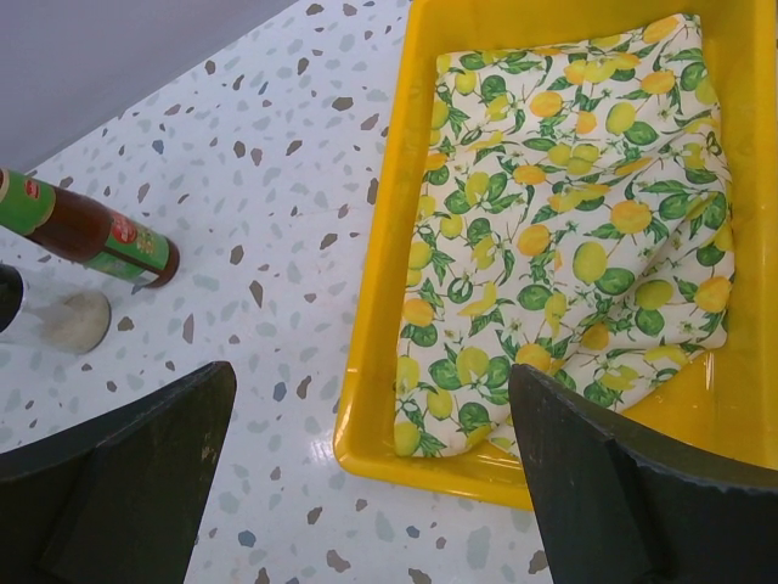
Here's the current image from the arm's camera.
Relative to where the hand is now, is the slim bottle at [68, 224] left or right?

left

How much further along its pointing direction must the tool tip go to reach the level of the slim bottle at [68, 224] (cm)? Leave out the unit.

19.2

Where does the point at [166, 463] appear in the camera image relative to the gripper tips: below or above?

Below.

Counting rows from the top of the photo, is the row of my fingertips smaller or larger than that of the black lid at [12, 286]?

Larger.

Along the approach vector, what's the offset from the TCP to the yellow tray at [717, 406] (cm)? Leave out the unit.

6.3

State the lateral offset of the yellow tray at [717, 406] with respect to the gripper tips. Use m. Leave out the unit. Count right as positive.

+0.211

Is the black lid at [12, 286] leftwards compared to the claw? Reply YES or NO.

YES.

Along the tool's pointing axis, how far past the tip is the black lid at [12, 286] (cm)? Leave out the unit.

17.5

